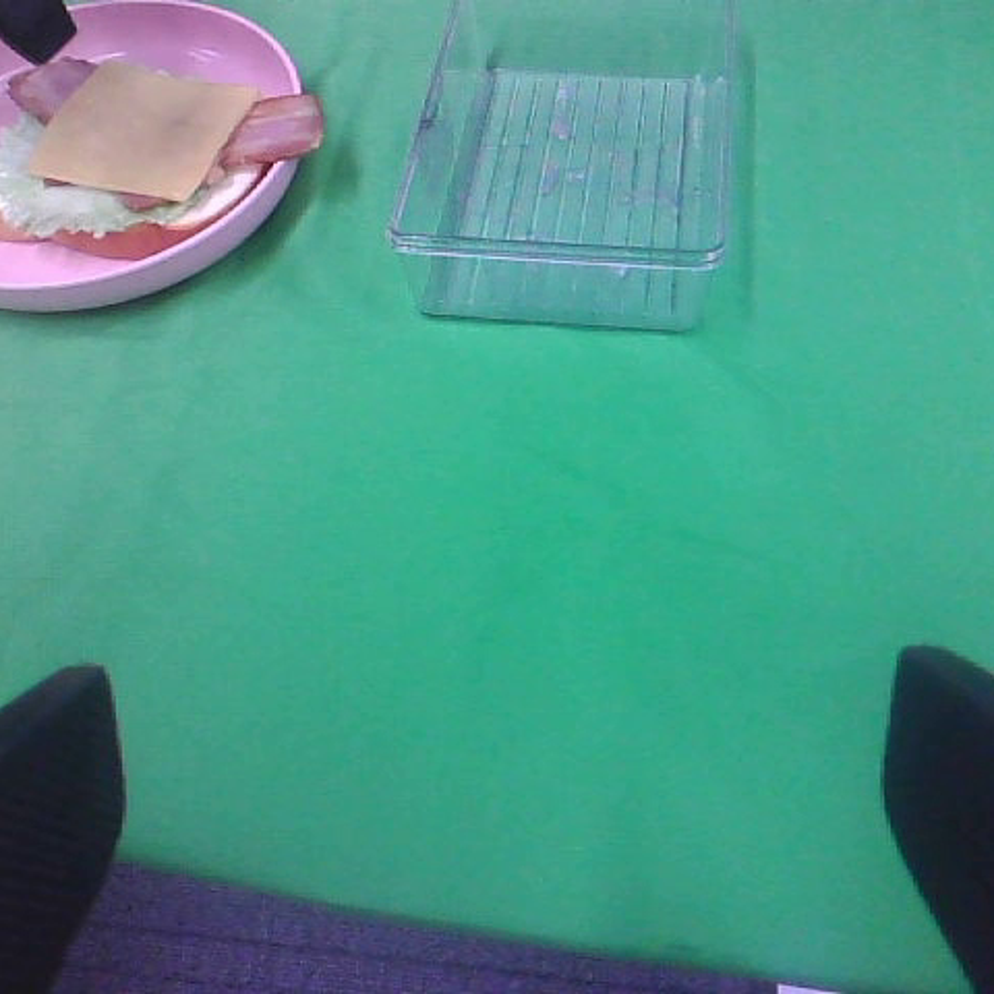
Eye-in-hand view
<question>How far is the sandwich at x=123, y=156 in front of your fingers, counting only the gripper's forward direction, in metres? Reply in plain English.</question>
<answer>Depth-wise, along the approach, the sandwich at x=123, y=156 lies in front of the fingers by 0.356m.</answer>
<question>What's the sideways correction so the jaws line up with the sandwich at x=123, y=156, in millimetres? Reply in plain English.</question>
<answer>The arm's lateral step to align the jaws with the sandwich at x=123, y=156 is 148mm left.</answer>
